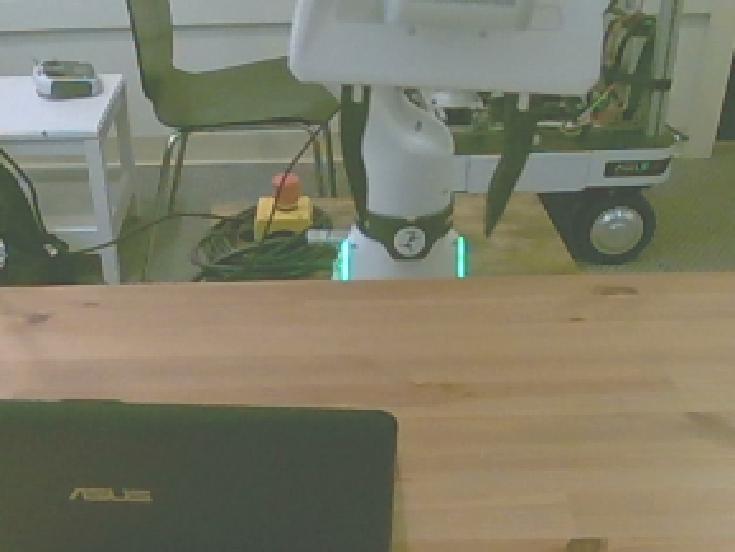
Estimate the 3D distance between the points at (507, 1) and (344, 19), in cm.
10.1
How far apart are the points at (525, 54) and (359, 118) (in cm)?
11.0
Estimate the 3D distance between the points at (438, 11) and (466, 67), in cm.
3.9
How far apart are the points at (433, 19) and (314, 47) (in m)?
0.08
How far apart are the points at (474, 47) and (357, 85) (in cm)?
7.7
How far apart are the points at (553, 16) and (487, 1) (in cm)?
4.2
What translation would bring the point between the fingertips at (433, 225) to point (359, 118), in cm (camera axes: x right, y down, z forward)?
-5.5, -6.6, -3.6
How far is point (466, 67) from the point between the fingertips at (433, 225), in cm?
11.0
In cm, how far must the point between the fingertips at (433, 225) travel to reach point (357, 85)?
11.1
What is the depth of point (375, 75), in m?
0.64
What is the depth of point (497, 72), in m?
0.63
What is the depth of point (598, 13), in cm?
61.5
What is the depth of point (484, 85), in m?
0.64
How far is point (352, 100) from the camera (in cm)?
65.2
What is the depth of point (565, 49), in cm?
62.4
